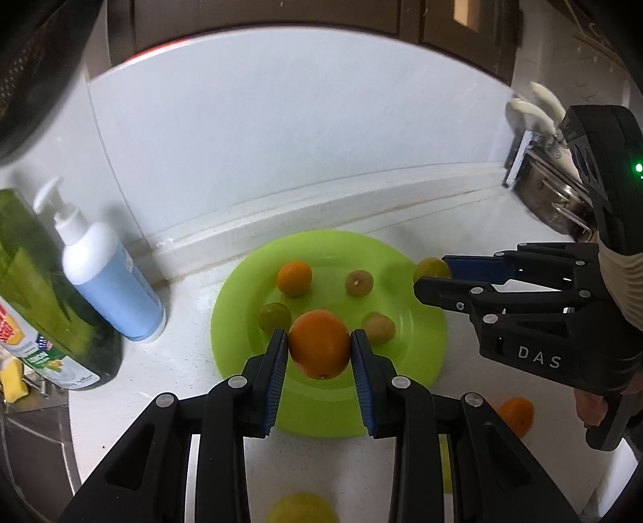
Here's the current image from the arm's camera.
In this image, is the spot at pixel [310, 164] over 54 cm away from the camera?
No

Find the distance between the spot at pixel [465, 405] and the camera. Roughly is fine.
I'd estimate 6 cm.

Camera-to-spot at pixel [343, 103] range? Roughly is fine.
It's about 22 cm away.

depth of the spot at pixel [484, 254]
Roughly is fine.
About 30 cm from the camera.

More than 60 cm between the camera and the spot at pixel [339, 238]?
No

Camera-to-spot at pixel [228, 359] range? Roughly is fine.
19 cm, roughly.

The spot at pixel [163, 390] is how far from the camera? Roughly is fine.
Roughly 18 cm.

